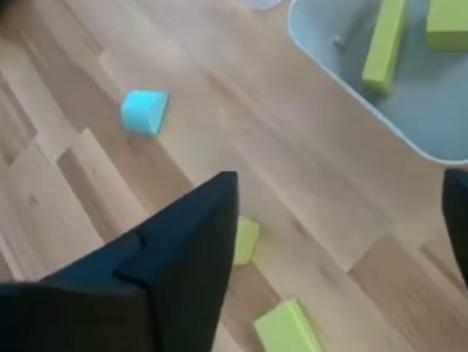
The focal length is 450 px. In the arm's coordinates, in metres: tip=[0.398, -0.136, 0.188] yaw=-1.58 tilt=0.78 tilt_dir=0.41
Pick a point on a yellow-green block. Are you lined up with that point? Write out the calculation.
Yellow-green block: pixel (453, 14)
Spot straight below the gripper: (437, 239)
Error right in the image ≈ 0.027 m
Error up in the image ≈ 0.134 m
Image right, in the arm's axes = (cos(yaw), sin(yaw)) = (cos(-1.58), sin(-1.58)) = (-0.009, -1.000)
Image up, in the arm's axes = (-sin(yaw), cos(yaw)) = (1.000, -0.009)
Move = error right × image right + error up × image up = 0.027 × (-0.009, -1.000) + 0.134 × (1.000, -0.009) = (0.134, -0.028) m
Goal = tip + move = (0.398, -0.136) + (0.134, -0.028) = (0.532, -0.164) m
Length of the move = √(0.134² + (-0.028)²) = 0.137 m
Lined up (within 0.02 m)? 0.137 ≥ 0.02, so no
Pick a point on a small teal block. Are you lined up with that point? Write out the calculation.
Small teal block: pixel (145, 103)
Spot straight below the gripper: (437, 239)
Error right in the image ≈ -0.220 m
Error up in the image ≈ 0.112 m
Image right, in the arm's axes = (cos(yaw), sin(yaw)) = (cos(-1.58), sin(-1.58)) = (-0.009, -1.000)
Image up, in the arm's axes = (-sin(yaw), cos(yaw)) = (1.000, -0.009)
Move = error right × image right + error up × image up = -0.220 × (-0.009, -1.000) + 0.112 × (1.000, -0.009) = (0.114, 0.219) m
Goal = tip + move = (0.398, -0.136) + (0.114, 0.219) = (0.512, 0.083) m
Length of the move = √(0.114² + 0.219²) = 0.247 m
Lined up (within 0.02 m)? 0.247 ≥ 0.02, so no
